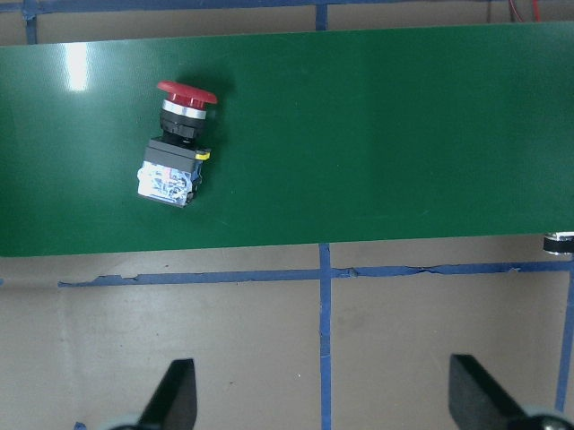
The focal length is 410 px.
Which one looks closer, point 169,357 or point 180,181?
point 180,181

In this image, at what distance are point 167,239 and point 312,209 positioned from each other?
109mm

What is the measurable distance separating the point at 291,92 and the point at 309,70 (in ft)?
0.06

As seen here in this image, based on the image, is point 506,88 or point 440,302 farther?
point 440,302

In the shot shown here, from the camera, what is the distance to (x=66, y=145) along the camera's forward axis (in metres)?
0.29

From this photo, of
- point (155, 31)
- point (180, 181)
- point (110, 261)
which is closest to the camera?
point (180, 181)

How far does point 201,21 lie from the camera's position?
343mm

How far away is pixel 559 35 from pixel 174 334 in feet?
1.31

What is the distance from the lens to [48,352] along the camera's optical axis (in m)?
0.40

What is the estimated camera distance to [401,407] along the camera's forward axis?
1.359 feet

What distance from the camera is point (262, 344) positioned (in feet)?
1.31

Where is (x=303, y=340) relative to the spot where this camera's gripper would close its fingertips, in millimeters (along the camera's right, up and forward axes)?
(0, -64, 240)

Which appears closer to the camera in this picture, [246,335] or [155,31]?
[155,31]

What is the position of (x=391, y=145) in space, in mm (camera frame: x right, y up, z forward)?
(71, 48, 297)

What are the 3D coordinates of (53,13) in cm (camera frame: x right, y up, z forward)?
(-19.8, 16.5, 34.1)

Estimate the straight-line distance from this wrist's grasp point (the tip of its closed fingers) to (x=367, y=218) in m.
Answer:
0.16

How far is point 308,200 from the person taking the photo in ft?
0.99

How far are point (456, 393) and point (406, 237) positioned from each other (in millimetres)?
174

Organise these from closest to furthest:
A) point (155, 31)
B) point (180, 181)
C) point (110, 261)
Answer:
point (180, 181), point (155, 31), point (110, 261)

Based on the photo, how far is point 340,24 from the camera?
344mm

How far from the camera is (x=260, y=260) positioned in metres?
0.38

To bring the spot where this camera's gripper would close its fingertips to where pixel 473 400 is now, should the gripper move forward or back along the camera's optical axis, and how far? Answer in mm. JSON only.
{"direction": "back", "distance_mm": 33}

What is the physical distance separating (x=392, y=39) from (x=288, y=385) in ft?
1.06

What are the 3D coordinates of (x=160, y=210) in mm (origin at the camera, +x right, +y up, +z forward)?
(-96, 2, 302)

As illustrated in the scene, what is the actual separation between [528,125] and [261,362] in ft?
1.01

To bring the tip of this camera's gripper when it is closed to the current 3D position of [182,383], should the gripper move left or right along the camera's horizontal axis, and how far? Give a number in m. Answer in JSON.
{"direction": "left", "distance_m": 0.045}

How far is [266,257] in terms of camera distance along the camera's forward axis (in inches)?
15.11
